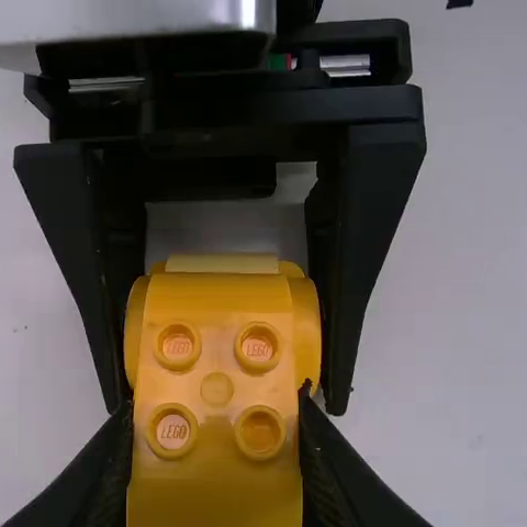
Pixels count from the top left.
### Give me the depth of the yellow block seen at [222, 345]. Use cm.
8.9cm

### What is the two-direction offset between the gripper axis and the yellow block in cm?
0.1cm right, 1.9cm up

